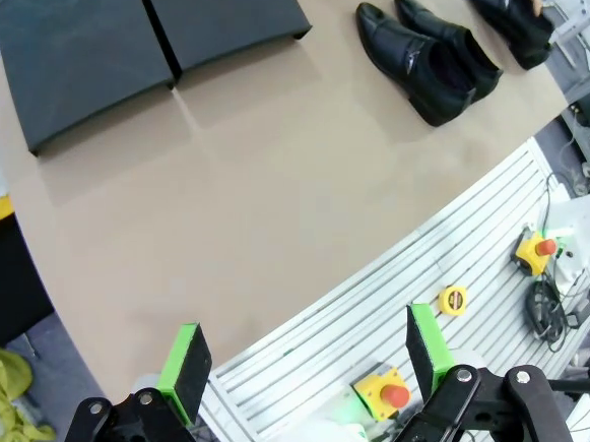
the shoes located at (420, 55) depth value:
21.2 in.
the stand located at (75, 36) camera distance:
15.2 in.
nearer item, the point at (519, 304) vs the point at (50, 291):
The point at (50, 291).
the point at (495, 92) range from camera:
27.1 in.
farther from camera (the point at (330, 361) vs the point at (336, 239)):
The point at (330, 361).
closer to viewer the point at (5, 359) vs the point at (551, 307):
The point at (551, 307).
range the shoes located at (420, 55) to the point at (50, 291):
25.7 in.
